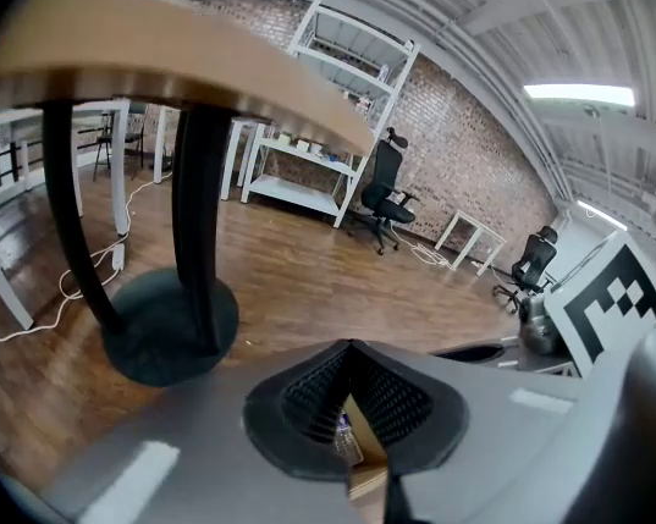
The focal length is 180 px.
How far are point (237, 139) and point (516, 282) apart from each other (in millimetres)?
3784

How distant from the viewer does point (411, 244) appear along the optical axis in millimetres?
2442

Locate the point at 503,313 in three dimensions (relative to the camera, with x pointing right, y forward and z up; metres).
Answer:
(2.257, 1.753, -0.718)

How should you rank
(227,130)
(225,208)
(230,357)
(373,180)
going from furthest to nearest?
(373,180) → (225,208) → (230,357) → (227,130)

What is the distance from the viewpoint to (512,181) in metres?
2.246

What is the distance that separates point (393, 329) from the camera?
1.013 m

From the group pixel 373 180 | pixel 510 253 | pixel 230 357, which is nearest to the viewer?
pixel 230 357

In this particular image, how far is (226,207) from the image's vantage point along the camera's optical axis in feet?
4.816

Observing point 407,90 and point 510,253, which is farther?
point 510,253

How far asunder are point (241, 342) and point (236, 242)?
0.696 metres

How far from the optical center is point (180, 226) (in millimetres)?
314

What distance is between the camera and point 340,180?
2209 millimetres

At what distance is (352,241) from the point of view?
5.956 feet

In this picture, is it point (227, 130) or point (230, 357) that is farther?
point (230, 357)

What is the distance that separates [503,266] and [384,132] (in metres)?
4.518

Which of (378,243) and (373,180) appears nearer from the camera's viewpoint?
(373,180)

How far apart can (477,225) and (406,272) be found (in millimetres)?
1519

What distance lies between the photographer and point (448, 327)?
3.872 feet

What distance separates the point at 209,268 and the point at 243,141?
215.1 cm

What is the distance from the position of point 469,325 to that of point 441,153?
2.244 meters

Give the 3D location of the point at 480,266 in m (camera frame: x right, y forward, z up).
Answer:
(3.212, 3.151, -0.149)

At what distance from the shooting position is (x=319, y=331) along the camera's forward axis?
0.844m

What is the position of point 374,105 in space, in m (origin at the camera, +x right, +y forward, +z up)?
(0.499, 1.670, 1.812)
